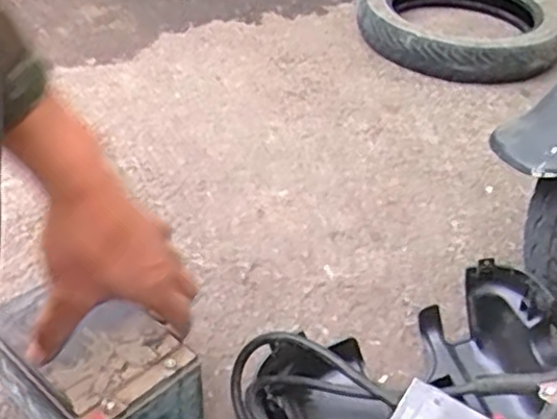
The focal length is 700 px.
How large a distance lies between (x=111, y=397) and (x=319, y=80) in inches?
26.93

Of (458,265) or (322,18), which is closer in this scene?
(458,265)

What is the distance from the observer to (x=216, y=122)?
3.199ft

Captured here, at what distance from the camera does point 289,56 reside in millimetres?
1113

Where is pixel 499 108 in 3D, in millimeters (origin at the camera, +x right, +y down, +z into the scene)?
(333, -152, 1037)

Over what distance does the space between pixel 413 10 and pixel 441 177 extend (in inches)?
21.01

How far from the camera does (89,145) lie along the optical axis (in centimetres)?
45.5

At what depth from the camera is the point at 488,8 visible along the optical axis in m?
1.249

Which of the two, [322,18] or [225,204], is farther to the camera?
[322,18]

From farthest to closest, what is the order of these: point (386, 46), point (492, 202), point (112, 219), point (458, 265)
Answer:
point (386, 46)
point (492, 202)
point (458, 265)
point (112, 219)

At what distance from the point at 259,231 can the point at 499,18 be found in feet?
2.319

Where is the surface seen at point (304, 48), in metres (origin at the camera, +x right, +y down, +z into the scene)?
(0.043, -0.263, 1.140)

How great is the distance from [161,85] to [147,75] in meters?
0.040

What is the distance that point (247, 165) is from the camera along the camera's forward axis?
2.970ft

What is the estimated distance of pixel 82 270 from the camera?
458 mm

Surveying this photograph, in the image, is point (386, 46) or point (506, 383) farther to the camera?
point (386, 46)

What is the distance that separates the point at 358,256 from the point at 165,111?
1.244 feet

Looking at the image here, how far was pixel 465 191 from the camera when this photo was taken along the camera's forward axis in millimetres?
874

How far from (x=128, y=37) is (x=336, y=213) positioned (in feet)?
1.702

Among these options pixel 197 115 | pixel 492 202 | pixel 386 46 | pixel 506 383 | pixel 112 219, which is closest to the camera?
pixel 112 219

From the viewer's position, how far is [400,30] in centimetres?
107.0

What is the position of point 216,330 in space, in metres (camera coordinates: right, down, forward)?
(-0.061, 0.119, 0.692)

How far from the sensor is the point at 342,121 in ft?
3.254
